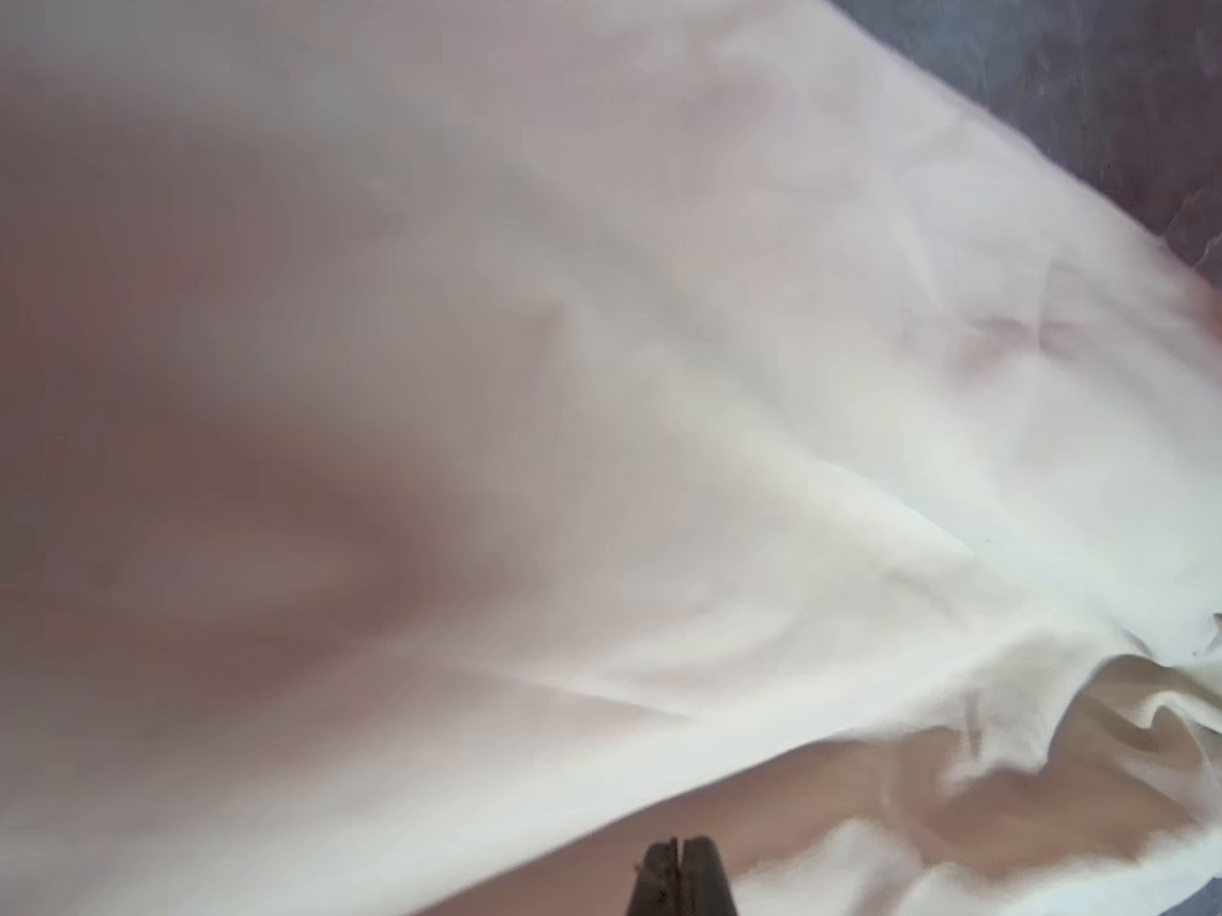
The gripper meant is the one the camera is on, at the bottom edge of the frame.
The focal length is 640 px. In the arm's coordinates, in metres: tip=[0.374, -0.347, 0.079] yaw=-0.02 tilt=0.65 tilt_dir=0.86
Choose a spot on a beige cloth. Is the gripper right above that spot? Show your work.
Beige cloth: pixel (486, 432)
Spot straight below the gripper: (555, 745)
Offset right in the picture ≈ -0.016 m
Offset up in the picture ≈ 0.069 m
Picture right, in the arm's axes = (cos(yaw), sin(yaw)) = (cos(-0.02), sin(-0.02)) = (1.000, -0.020)
Picture up, in the arm's axes = (-sin(yaw), cos(yaw)) = (0.020, 1.000)
Move = offset right * picture right + offset up * picture up = -0.016 * (1.000, -0.020) + 0.069 * (0.020, 1.000) = (-0.015, 0.069) m
Goal = tip + move = (0.374, -0.347) + (-0.015, 0.069) = (0.359, -0.278) m
Distance to move = sqrt((-0.015)^2 + 0.069^2) = 0.071 m
Lined up (within 0.02 m)? 0.071 >= 0.02, so no
